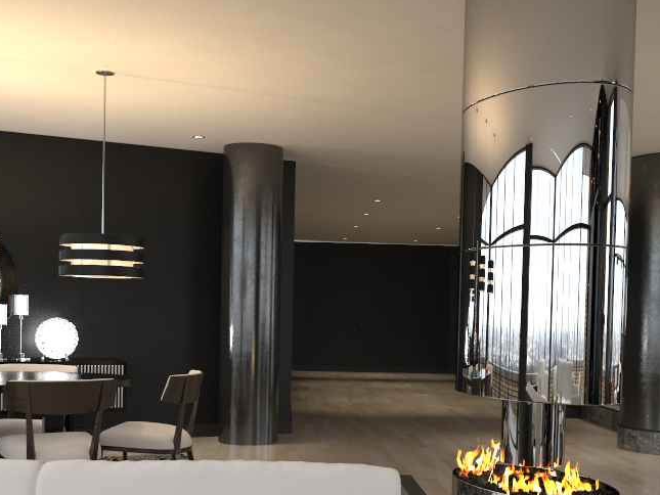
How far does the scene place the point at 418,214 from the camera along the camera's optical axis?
13.6 metres

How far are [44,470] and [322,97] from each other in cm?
455

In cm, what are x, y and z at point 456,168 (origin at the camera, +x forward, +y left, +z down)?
(938, -130, -80)

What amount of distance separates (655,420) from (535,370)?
5.30 m

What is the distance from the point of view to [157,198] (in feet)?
28.0

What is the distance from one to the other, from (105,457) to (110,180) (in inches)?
103

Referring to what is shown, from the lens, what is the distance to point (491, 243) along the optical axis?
3561mm

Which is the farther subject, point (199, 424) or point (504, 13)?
point (199, 424)

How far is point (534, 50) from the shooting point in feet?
11.4

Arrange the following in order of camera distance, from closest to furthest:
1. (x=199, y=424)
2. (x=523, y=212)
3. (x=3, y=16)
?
(x=523, y=212)
(x=3, y=16)
(x=199, y=424)

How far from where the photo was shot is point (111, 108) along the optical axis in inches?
278

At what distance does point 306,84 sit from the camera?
20.2 feet

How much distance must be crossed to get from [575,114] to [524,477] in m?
1.40

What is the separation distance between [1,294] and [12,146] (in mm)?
1287

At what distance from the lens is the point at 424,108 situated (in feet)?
22.3

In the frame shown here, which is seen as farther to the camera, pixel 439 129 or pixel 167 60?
pixel 439 129

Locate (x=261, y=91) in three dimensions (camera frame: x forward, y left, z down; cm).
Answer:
(639, 47, -107)

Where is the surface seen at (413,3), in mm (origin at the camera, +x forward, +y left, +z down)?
(4565, -411, -1184)

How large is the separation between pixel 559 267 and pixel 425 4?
180cm

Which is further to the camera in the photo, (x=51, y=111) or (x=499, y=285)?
(x=51, y=111)

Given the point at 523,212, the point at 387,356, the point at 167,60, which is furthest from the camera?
the point at 387,356

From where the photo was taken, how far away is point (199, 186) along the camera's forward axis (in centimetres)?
873

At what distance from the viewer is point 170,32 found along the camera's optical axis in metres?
5.12
